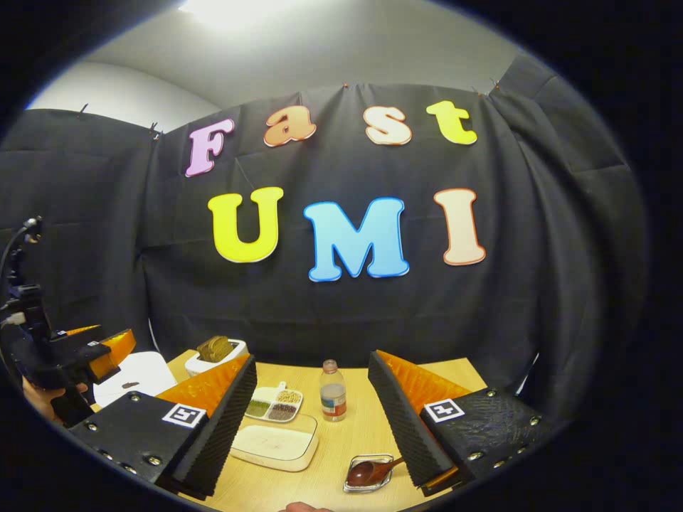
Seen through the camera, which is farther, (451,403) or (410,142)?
(410,142)

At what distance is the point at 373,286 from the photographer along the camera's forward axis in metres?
0.766

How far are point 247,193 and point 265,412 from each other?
0.841m

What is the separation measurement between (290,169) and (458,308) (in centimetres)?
84.5

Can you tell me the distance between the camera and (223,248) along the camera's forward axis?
0.793m

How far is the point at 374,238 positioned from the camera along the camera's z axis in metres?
0.765

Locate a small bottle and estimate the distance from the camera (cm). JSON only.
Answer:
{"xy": [334, 391], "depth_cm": 41.0}

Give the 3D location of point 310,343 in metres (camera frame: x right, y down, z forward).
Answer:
(-0.106, 0.367, 0.782)

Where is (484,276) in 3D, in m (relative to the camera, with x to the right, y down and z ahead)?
(0.538, 0.080, 0.726)

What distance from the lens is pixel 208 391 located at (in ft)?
0.257

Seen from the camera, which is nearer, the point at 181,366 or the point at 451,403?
the point at 451,403

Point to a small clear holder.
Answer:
(356, 485)

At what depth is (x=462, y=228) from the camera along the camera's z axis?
740 millimetres

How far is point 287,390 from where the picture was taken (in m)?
0.545

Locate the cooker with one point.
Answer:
[132, 377]

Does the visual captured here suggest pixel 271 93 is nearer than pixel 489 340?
No

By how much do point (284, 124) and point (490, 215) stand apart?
92.0cm

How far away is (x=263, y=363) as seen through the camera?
31.27 inches

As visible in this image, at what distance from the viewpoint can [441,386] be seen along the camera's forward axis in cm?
9.0

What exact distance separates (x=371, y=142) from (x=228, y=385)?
0.909 m
